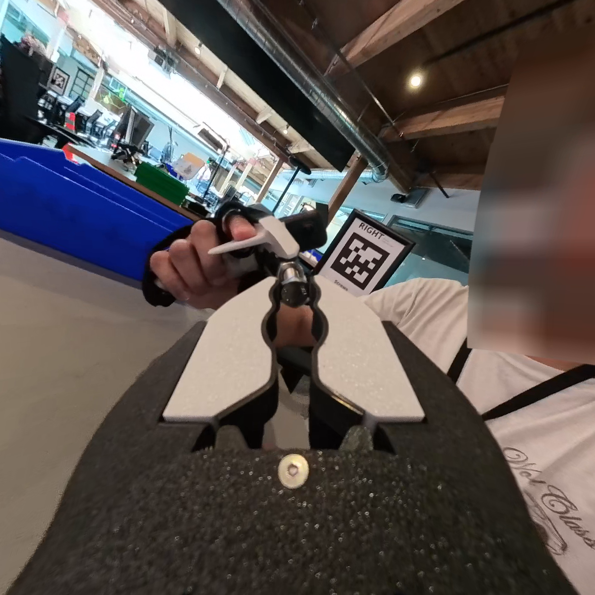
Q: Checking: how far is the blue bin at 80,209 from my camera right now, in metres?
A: 0.338 metres
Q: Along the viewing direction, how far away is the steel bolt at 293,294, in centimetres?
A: 13.3 centimetres
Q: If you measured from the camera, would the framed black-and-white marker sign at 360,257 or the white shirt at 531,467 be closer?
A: the white shirt
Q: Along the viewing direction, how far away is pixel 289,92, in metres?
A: 3.557 metres
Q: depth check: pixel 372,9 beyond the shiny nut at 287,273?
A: yep
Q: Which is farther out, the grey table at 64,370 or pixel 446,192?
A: pixel 446,192
